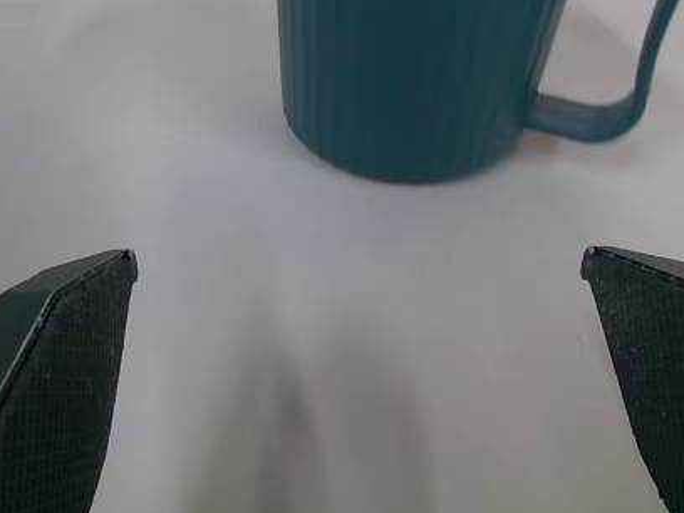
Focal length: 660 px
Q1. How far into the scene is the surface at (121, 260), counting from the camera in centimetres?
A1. 9.5 cm.

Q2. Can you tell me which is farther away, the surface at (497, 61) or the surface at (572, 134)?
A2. The surface at (572, 134).

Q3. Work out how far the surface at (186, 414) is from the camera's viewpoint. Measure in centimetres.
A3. 13.6 cm.

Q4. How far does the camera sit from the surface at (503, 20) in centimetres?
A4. 14.9 cm.

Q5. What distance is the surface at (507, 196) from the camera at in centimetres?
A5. 18.6 cm.

